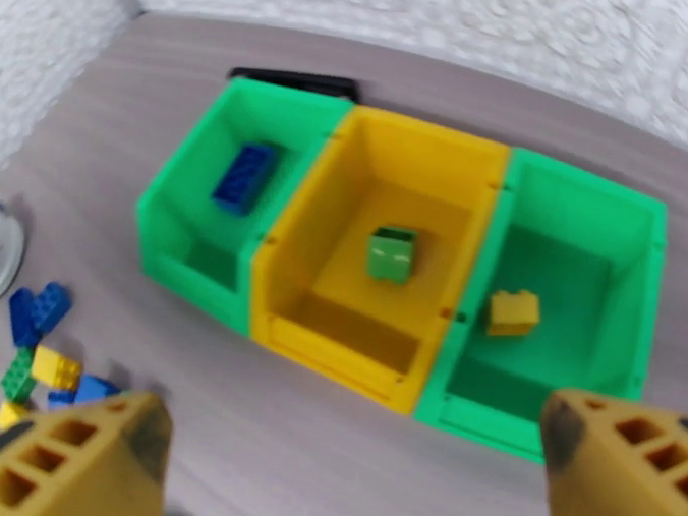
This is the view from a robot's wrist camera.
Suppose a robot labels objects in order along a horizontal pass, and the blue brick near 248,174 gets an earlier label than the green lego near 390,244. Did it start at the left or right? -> left
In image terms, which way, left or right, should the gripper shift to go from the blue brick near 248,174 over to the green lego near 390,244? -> right
